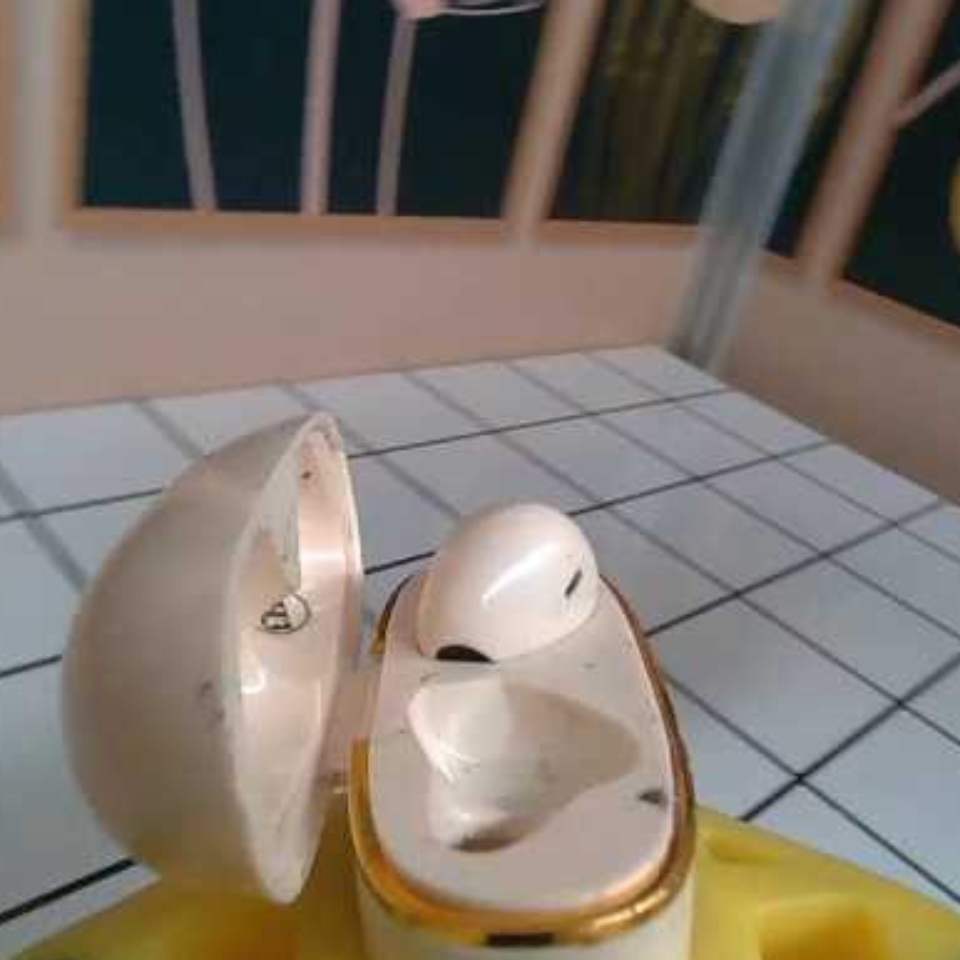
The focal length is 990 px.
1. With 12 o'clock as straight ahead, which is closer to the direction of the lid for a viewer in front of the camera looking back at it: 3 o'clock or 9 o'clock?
3 o'clock
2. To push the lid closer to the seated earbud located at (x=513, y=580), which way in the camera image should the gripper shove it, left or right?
right
